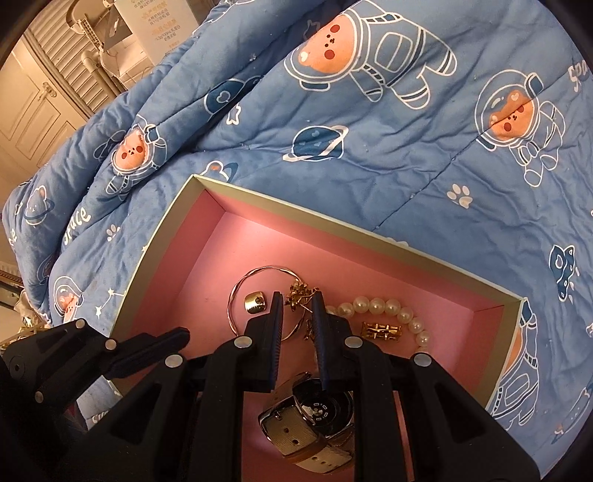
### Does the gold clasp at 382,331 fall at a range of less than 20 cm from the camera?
yes

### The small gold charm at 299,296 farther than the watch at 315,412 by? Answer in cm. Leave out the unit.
3.7

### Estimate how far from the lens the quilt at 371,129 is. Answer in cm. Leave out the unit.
14.8

